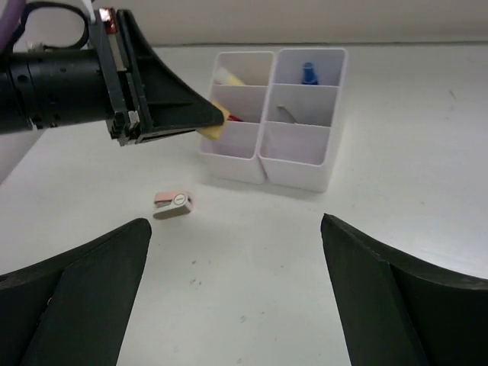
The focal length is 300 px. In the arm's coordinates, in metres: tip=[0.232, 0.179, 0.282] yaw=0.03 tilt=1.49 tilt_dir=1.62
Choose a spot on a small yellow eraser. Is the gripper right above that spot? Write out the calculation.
Small yellow eraser: at (212, 133)
Going straight down, the gripper lands at: (306, 323)
Error right in the image ≈ -0.047 m
Error up in the image ≈ 0.140 m
Image right, in the arm's axes = (cos(yaw), sin(yaw)) = (cos(0.03), sin(0.03)) = (1.000, 0.030)
Image up, in the arm's axes = (-sin(yaw), cos(yaw)) = (-0.030, 1.000)
Move = error right × image right + error up × image up = -0.047 × (1.000, 0.030) + 0.140 × (-0.030, 1.000) = (-0.051, 0.139) m
Goal = tip + move = (0.232, 0.179) + (-0.051, 0.139) = (0.181, 0.318) m
Distance to move = √((-0.051)² + 0.139²) = 0.148 m
Lined up (within 0.02 m)? 0.148 ≥ 0.02, so no
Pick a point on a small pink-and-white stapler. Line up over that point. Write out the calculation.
Small pink-and-white stapler: at (171, 203)
Going straight down, the gripper lands at: (306, 323)
Error right in the image ≈ -0.183 m
Error up in the image ≈ 0.179 m
Image right, in the arm's axes = (cos(yaw), sin(yaw)) = (cos(0.03), sin(0.03)) = (1.000, 0.030)
Image up, in the arm's axes = (-sin(yaw), cos(yaw)) = (-0.030, 1.000)
Move = error right × image right + error up × image up = -0.183 × (1.000, 0.030) + 0.179 × (-0.030, 1.000) = (-0.188, 0.174) m
Goal = tip + move = (0.232, 0.179) + (-0.188, 0.174) = (0.044, 0.353) m
Distance to move = √((-0.188)² + 0.174²) = 0.256 m
Lined up before the move (within 0.02 m)? 0.256 ≥ 0.02, so no
